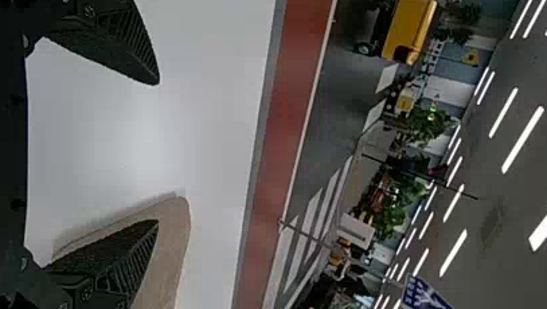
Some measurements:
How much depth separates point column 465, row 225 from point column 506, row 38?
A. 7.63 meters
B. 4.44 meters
B

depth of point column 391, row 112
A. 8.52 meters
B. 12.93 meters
A

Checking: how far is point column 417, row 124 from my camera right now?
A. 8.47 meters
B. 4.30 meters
A

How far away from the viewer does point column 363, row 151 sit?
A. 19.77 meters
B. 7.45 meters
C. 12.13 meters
B

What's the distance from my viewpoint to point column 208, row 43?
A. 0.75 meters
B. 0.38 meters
B

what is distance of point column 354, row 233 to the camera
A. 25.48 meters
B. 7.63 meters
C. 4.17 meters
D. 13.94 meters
B

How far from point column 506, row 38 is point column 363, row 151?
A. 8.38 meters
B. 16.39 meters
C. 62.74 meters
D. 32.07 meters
A

